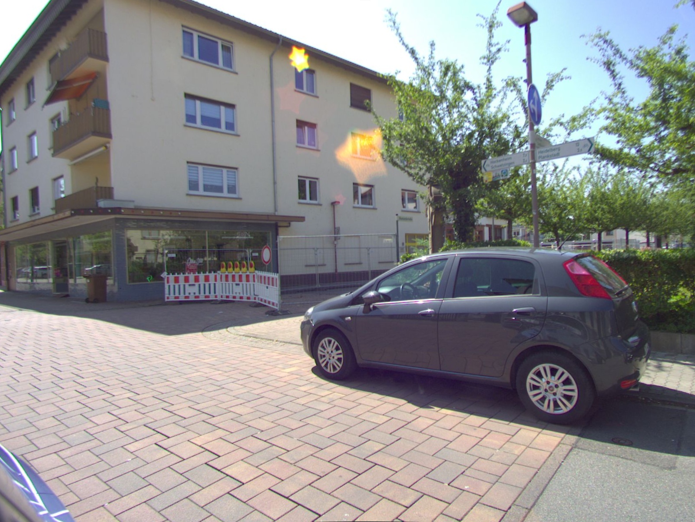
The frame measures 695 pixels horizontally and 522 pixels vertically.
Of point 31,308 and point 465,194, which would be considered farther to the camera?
point 31,308

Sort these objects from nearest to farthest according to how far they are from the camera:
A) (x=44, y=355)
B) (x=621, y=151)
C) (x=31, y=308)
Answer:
1. (x=621, y=151)
2. (x=44, y=355)
3. (x=31, y=308)

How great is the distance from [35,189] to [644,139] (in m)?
27.6

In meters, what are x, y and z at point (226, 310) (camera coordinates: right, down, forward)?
(-3.59, 1.44, 13.13)

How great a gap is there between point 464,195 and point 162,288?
14.0 m

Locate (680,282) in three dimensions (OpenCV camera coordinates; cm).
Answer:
(429, 27, 538)

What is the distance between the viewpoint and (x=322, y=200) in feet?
76.9

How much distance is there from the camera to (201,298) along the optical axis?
51.4 feet

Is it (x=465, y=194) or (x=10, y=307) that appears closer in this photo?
(x=465, y=194)

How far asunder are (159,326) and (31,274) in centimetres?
2043

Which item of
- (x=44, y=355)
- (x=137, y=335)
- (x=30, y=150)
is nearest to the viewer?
(x=44, y=355)

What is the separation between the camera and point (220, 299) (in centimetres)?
1535

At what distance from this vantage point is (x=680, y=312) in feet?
17.6

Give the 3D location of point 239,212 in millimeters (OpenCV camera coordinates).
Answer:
(-4956, -2200, 20220)

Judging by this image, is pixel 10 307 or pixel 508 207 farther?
pixel 10 307

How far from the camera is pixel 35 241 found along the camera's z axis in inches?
945

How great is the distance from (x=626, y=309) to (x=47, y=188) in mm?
25810

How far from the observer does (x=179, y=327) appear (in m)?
9.94

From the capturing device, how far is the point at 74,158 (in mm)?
19469

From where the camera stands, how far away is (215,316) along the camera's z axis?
467 inches

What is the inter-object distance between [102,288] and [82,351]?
1043 cm

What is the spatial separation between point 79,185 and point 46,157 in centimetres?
395

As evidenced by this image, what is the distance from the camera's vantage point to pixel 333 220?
2388 centimetres
